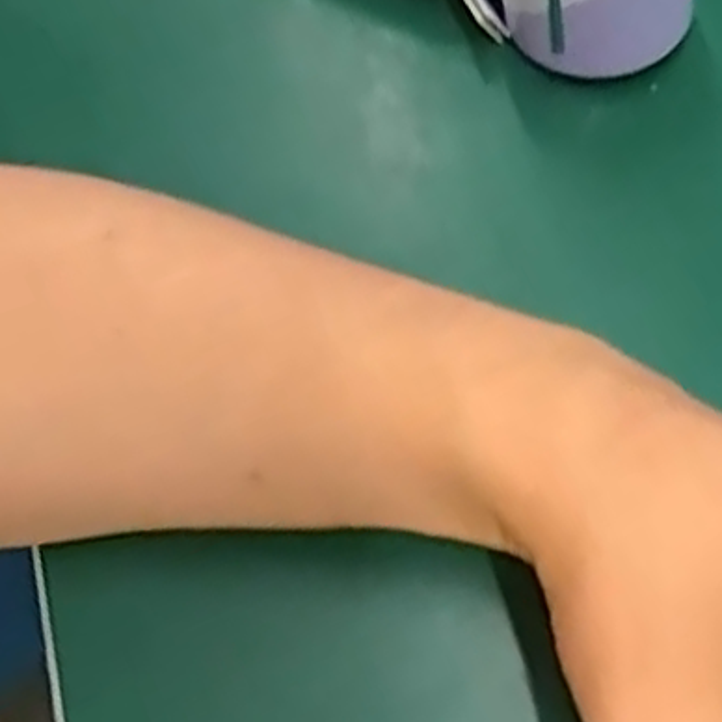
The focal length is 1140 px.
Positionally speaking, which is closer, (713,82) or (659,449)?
(659,449)

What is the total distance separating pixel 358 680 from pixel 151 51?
8.69 inches

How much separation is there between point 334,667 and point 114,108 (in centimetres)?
20.5

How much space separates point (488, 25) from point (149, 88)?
0.12 m

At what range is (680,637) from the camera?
220 mm

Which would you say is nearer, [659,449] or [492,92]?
[659,449]

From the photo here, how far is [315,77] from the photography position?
379mm

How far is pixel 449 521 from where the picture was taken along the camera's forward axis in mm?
266

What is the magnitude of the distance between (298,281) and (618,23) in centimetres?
13.7

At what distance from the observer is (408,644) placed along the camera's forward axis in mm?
312

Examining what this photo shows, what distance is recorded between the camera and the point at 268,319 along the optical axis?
0.27m

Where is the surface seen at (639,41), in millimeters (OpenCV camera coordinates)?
(87, -100, 343)

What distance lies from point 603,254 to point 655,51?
67mm

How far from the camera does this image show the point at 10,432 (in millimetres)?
275

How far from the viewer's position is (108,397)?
0.867ft

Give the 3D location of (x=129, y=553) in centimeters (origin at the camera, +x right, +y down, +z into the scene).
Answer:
(-6.0, 5.0, 31.7)

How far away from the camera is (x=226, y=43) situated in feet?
1.29

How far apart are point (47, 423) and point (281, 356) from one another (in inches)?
2.17

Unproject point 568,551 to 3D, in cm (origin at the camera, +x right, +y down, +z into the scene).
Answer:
(4.4, 4.0, 24.1)

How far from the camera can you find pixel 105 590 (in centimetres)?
31.9
